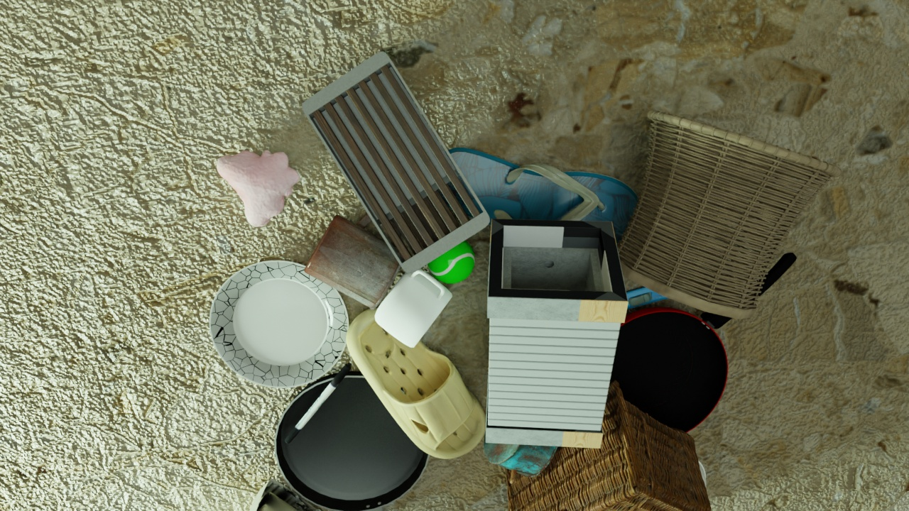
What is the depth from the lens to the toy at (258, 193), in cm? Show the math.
Edge pixels: (223, 155), (265, 225)
True size parallel to the image plane ≈ 10.4 cm
Size in pixels = √((265 - 223)² + (225 - 155)²) = 82 px
Focal length ≈ 650 px
Depth = focal length · true size / size in pixels = 650 · 10.4 / 82 = 82.4 cm
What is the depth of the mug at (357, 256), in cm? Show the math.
Edge pixels: (319, 241), (392, 284)
True size parallel to the image plane ≈ 11.2 cm
Size in pixels = √((392 - 319)² + (284 - 241)²) = 85 px
Depth = focal length · true size / size in pixels = 650 · 11.2 / 85 = 85.6 cm
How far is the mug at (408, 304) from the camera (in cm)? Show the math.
Edge pixels: (433, 277), (390, 335)
True size parallel to the image plane ≈ 9.5 cm
Size in pixels = √((433 - 390)² + (335 - 277)²) = 72 px
Depth = focal length · true size / size in pixels = 650 · 9.5 / 72 = 85.8 cm
